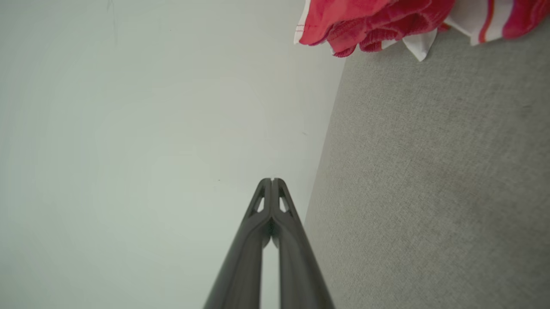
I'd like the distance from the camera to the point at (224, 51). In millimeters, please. 402 mm
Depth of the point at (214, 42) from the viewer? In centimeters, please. 40.0 cm
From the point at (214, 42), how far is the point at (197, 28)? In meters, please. 0.041 m
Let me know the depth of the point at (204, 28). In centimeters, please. 39.6 cm
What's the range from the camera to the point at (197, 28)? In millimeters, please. 396 mm
